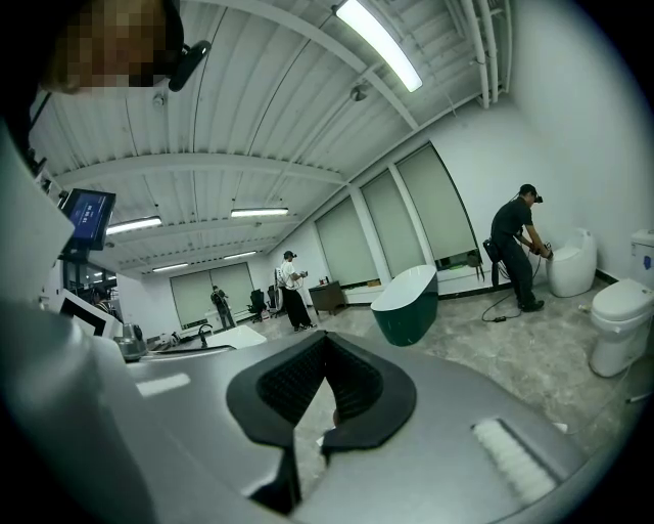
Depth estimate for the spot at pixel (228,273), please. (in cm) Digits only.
497.2

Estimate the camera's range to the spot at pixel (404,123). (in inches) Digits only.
73.0

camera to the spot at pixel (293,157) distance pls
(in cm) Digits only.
198.1

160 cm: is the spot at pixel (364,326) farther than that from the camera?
yes

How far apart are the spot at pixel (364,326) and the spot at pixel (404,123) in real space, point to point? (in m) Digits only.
3.356

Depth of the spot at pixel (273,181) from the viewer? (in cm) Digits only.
248.3

